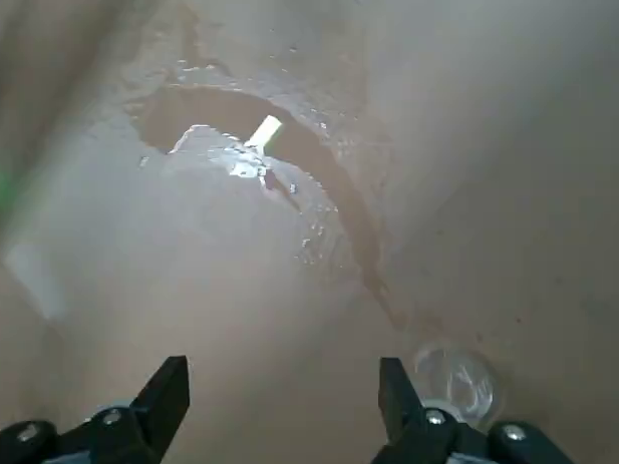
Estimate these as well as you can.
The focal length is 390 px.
1. Tell me the distance from the viewpoint to pixel x=342, y=299.
~47.0 cm
2. What's the distance to pixel x=457, y=391 from the camera position?
~42.0 cm
3. Is it the case that pixel x=417, y=334 lies farther from the camera than pixel x=24, y=49? Write 1 for yes and 0 for no.
0
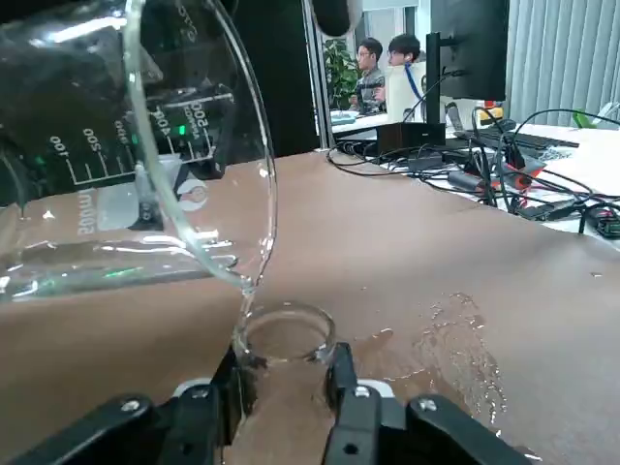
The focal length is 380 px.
4. Tell me the distance from the viewpoint to pixel x=254, y=21.
~118.9 cm
5. What's the distance to pixel x=443, y=298 from the camera position?
~39.1 cm
6. Is it the case that pixel x=48, y=19 lies farther from the camera than pixel x=125, y=353? Write 1 for yes and 0 for no.
0
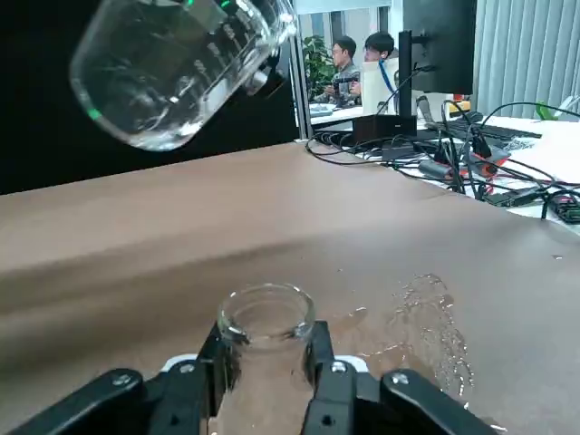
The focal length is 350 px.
7. Tell me the distance from the viewpoint to pixel x=22, y=372.
~33.0 cm
8. What's the distance to pixel x=430, y=14 from the camera position?
~104.7 cm
9. Is it the case that pixel x=130, y=410 lies farther from the camera than pixel x=556, y=139? Write 1 for yes and 0 for no.
0
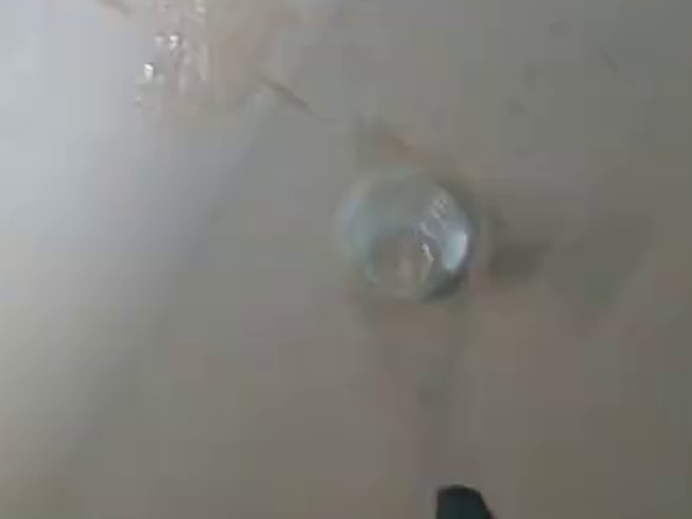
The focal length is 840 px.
10. Tell me the distance from the viewpoint to pixel x=427, y=132.
~56.3 cm
11. What's the distance to pixel x=537, y=121 from the camera position?
~55.6 cm
